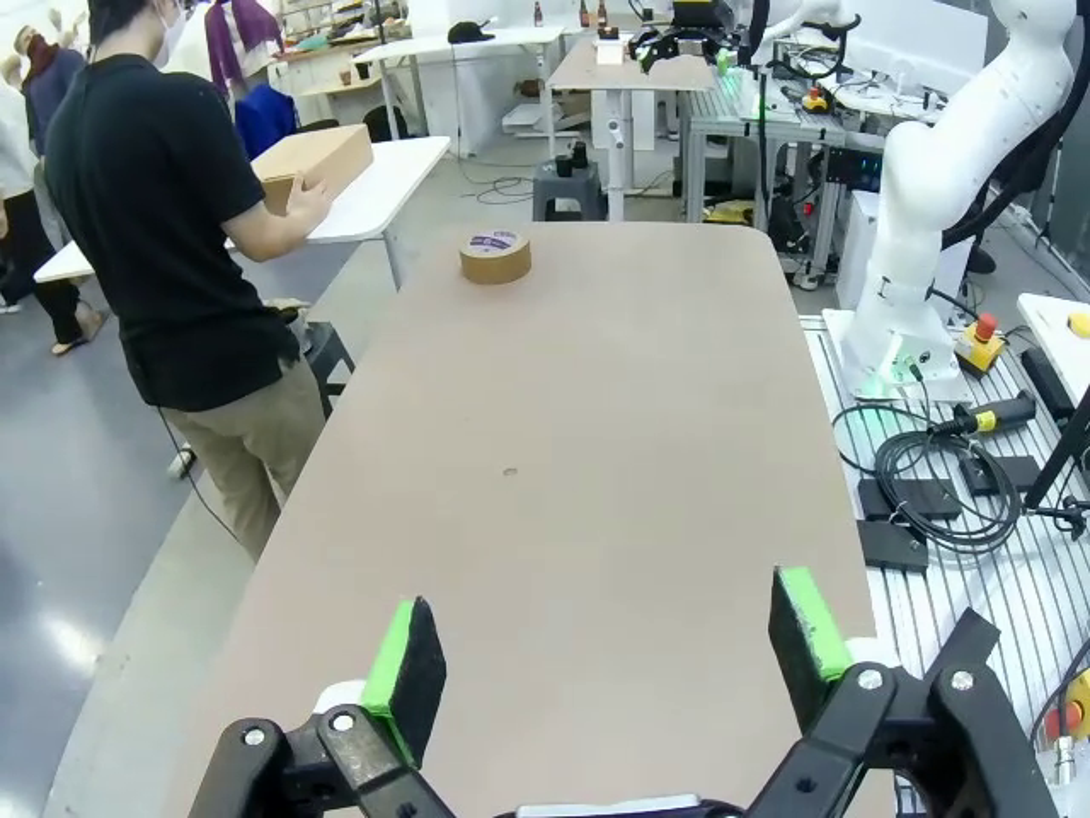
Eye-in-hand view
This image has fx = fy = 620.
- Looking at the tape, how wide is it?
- The tape: about 10.6cm.
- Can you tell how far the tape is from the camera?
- 89.5cm.
